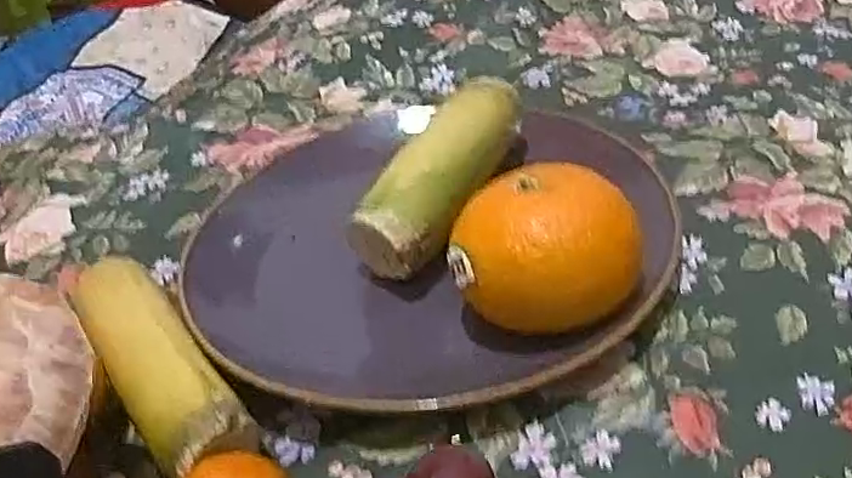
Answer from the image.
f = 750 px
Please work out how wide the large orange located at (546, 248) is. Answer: roughly 6.1 cm
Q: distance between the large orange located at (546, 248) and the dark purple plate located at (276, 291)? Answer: roughly 11.6 cm
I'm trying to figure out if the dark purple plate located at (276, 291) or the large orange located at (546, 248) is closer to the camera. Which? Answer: the large orange
